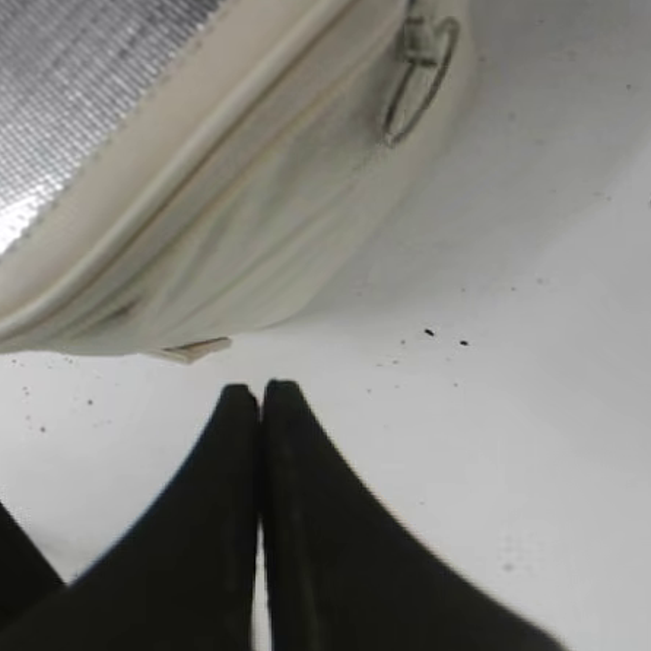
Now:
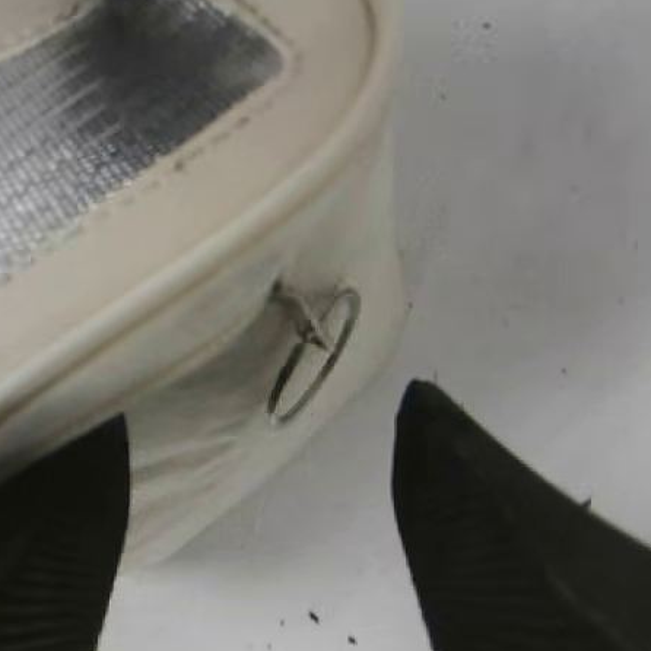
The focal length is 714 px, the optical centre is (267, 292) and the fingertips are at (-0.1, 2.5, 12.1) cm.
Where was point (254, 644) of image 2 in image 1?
[380, 363]
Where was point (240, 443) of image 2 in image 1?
[361, 181]
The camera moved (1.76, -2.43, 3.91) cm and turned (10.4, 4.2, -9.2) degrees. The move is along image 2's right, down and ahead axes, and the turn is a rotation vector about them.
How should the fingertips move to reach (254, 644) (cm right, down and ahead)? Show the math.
Match in image 1: (380, 363)
Lens distortion: small
Corrected for the turn = (380, 363) rotated by (-10.4, -4.2, 9.2) degrees = (306, 510)
Shift in y = 510 - 644 = -134 px
Pixels from centre = 510 - 292 = 218 px
Depth = (focal length · move down - pixels from centre · move ahead) / shift = (714 · (-2.43) - 218 · 3.91) / (-134) = (-1735.02 - 852.38) / (-134) = -2587.4 / (-134) = 19.3 cm
Right of the camera = (x - centre x) · depth / focal length = (254 - 267) · 19.3 / 714 = -0.4 cm
Down from the camera = (y - centre y) · depth / focal length = (644 - 292) · 19.3 / 714 = 9.5 cm
Offset = (right, down, depth) - fingertips = (-0.4, 9.5, 19.3) - (-0.1, 2.5, 12.1) = (-0.3, 7.0, 7.2) cm
Would the fingertips close on that exact spot? no
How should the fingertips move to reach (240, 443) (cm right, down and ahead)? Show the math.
Match in image 1: (361, 181)
Lens distortion: small
Corrected for the turn = (361, 181) rotated by (-10.4, -4.2, 9.2) degrees = (314, 323)
Shift in y = 323 - 443 = -120 px
Pixels from centre = 323 - 292 = 31 px
Depth = (focal length · move down - pixels from centre · move ahead) / shift = (714 · (-2.43) - 31 · 3.91) / (-120) = (-1735.02 - 121.21) / (-120) = -1856.23 / (-120) = 15.5 cm
Right of the camera = (x - centre x) · depth / focal length = (240 - 267) · 15.5 / 714 = -0.6 cm
Down from the camera = (y - centre y) · depth / focal length = (443 - 292) · 15.5 / 714 = 3.3 cm
Offset = (right, down, depth) - fingertips = (-0.6, 3.3, 15.5) - (-0.1, 2.5, 12.1) = (-0.5, 0.8, 3.4) cm
Would the fingertips close on that exact spot? no
